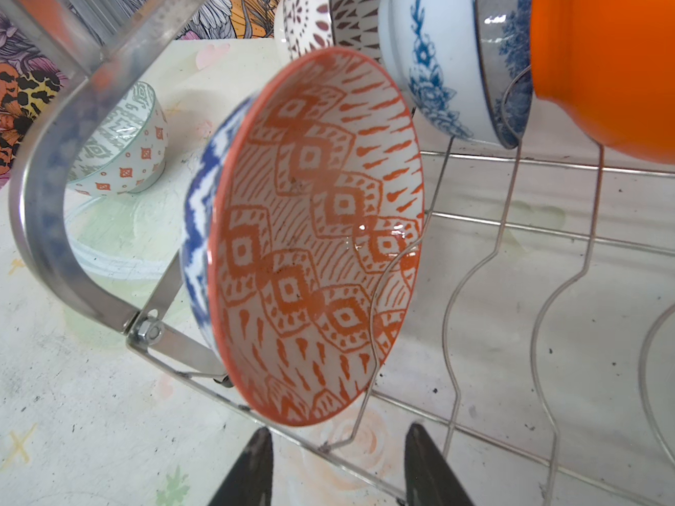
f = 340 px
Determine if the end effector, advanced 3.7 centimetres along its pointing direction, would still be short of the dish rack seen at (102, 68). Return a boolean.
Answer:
True
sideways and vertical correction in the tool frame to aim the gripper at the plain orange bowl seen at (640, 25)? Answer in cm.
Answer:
9.4 right, 9.8 up
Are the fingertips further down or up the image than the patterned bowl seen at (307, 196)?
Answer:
Down
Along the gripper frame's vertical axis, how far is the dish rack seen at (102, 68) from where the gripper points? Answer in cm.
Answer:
8.7 up
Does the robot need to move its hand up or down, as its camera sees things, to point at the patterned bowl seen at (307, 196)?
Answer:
up
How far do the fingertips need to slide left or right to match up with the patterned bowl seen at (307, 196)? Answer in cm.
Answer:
1.4 left
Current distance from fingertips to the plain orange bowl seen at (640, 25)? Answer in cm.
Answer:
14.9
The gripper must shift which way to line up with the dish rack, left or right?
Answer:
left
